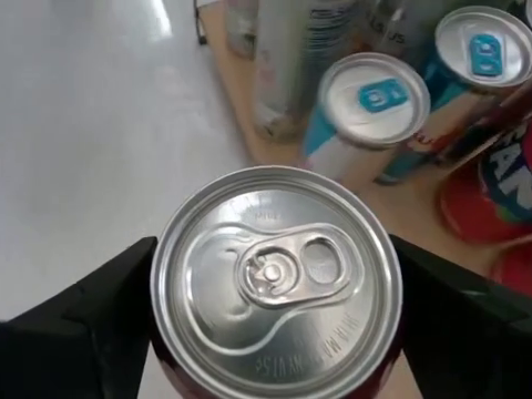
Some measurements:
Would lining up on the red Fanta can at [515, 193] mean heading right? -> Yep
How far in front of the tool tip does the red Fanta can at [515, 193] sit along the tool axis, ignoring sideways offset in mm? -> 104 millimeters
